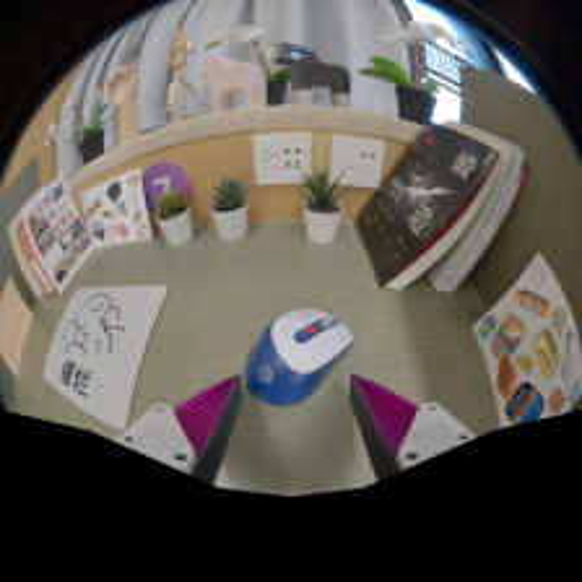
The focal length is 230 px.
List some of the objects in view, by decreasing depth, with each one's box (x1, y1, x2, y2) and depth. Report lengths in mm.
sticker sheet: [83, 169, 153, 247]; 344 mm
small potted succulent: [296, 169, 348, 244]; 338 mm
small potted succulent: [213, 179, 247, 242]; 326 mm
small potted succulent: [156, 190, 192, 247]; 325 mm
purple round card: [143, 161, 192, 213]; 322 mm
white power outlet: [252, 133, 312, 184]; 310 mm
white power outlet: [330, 135, 385, 187]; 309 mm
black book: [356, 125, 501, 291]; 202 mm
blue and white mouse: [247, 309, 353, 405]; 185 mm

